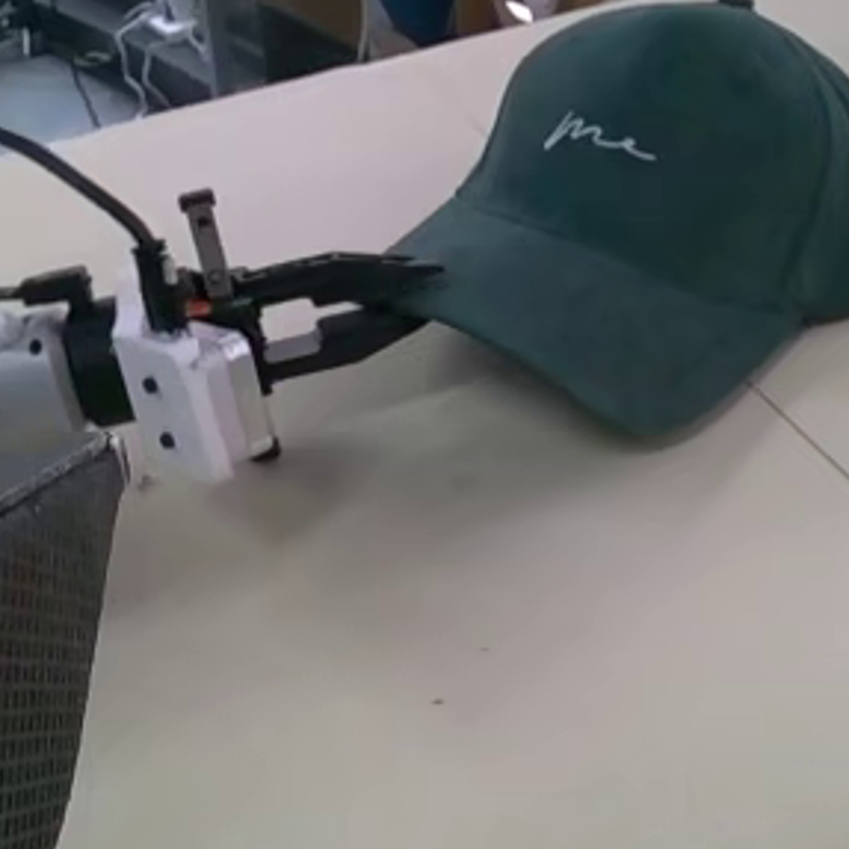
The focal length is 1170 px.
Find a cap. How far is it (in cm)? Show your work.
Location: (670, 208)
Opposite edges: (503, 106), (822, 320)
Size in the image = √((822 − 503)² + (320 − 106)²) = 384 px
Real size ≈ 16.8 cm
Distance from the camera = focal length × real size ÷ size in the image = 1170 × 16.8 ÷ 384 = 51.2 cm
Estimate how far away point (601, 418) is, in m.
0.478
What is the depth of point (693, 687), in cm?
37.0
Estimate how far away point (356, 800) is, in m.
0.350
